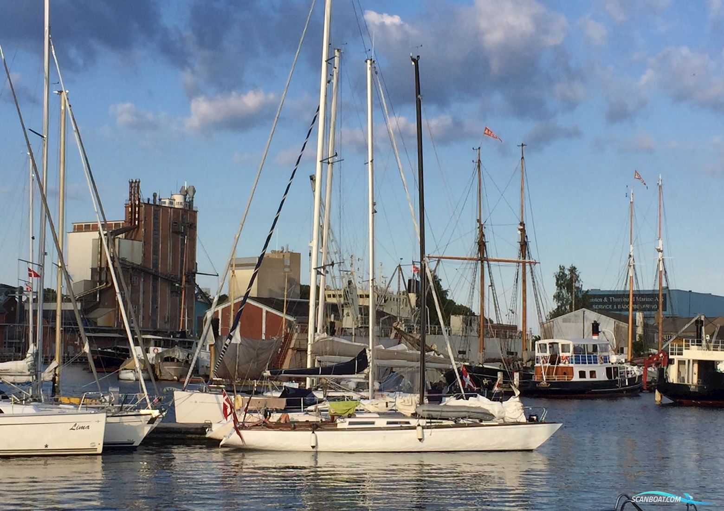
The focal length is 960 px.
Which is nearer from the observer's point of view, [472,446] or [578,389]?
[472,446]

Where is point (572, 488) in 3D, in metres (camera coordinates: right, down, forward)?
(6.20, 6.86, 28.44)

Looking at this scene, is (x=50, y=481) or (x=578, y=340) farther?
(x=578, y=340)

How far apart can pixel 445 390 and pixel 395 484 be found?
1934 cm

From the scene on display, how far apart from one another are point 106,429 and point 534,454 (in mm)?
15159

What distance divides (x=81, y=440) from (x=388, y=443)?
32.9 ft

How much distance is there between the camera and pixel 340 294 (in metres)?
79.6

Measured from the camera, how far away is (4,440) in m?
30.6

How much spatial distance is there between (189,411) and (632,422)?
26.7 m

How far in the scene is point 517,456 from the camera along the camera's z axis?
110 ft

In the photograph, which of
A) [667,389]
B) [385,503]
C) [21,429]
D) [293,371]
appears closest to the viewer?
[385,503]

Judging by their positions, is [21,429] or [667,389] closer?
[21,429]

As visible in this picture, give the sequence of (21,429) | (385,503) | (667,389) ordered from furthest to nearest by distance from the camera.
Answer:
(667,389) > (21,429) > (385,503)

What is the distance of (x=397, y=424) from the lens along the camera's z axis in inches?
1288

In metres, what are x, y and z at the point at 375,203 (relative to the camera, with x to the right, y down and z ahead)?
(0.53, -2.10, 38.81)

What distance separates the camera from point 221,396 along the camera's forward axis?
1555 inches

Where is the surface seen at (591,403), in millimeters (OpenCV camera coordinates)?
(16849, 10864, 70688)

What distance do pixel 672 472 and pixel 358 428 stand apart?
10944 millimetres

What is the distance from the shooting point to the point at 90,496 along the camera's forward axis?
82.2 feet

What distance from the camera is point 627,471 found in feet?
108

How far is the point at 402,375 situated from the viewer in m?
42.6

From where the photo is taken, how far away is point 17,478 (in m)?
27.4

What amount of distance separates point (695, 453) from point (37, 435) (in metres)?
25.5
